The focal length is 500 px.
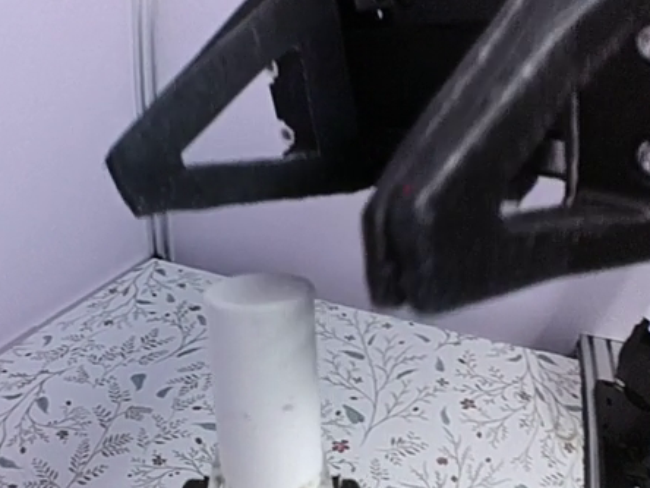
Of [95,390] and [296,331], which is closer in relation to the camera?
[296,331]

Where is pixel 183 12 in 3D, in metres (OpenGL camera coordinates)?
(-0.217, 0.370, -0.714)

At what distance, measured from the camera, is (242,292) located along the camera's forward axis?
0.212 ft

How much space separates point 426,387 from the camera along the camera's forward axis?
1.854ft

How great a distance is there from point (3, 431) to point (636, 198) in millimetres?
571

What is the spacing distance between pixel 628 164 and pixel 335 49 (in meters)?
0.08

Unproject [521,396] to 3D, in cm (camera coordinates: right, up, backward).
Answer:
(23.9, -18.0, -55.1)

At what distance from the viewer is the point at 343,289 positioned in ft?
2.52

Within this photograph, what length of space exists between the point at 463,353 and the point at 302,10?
58.2cm

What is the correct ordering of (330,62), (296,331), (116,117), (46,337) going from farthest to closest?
(116,117) → (46,337) → (330,62) → (296,331)

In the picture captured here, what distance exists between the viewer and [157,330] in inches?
25.17

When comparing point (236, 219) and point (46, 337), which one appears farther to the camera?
point (236, 219)

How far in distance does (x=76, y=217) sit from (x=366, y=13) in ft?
2.23

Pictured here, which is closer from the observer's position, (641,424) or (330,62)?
(330,62)

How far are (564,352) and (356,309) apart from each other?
0.33 m

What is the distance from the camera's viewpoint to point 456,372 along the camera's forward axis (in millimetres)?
593

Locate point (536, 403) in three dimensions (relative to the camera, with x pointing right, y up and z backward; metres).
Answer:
(0.254, -0.186, -0.539)

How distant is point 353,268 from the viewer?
751 millimetres

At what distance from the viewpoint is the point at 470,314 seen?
27.97 inches

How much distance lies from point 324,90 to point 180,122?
0.05 meters

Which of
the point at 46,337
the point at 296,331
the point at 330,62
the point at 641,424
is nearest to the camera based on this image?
the point at 296,331

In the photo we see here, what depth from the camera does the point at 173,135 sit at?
0.323 ft

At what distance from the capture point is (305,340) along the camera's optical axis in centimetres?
6.4
